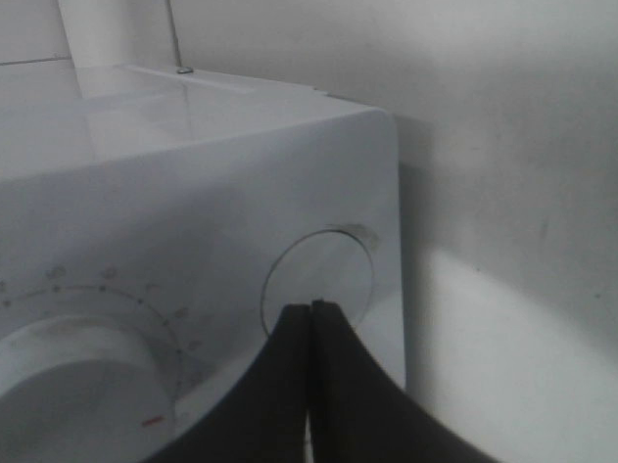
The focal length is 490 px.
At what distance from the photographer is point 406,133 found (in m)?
0.149

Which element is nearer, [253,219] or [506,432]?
[253,219]

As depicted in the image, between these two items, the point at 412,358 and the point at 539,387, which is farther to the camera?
the point at 412,358

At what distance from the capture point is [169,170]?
0.325 feet

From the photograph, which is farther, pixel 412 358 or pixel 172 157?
pixel 412 358

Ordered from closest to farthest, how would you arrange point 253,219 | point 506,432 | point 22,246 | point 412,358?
point 22,246
point 253,219
point 506,432
point 412,358

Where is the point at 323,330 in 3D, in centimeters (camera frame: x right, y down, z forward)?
(0.3, 2.0, 10.1)

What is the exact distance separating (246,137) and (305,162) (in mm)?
16

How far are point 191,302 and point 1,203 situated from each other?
1.65 inches

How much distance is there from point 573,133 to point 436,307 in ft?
0.238

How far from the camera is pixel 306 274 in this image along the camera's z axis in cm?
12.4

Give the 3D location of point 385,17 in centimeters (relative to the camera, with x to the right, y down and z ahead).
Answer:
(2.3, -6.4, 14.4)

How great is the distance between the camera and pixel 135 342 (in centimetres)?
9.9

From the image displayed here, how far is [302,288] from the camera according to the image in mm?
124

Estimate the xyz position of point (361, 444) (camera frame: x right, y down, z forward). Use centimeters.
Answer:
(0.7, 2.7, 6.4)

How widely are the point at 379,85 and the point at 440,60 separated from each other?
27mm

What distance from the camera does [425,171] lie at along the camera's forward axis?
14.6 cm

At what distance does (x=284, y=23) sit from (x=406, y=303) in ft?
0.398

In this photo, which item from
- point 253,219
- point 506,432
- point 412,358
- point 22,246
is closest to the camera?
point 22,246

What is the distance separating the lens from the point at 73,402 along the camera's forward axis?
0.289ft

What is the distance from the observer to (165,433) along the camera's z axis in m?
0.101

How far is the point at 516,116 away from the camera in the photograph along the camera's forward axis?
11.5 cm

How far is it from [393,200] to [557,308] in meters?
0.047
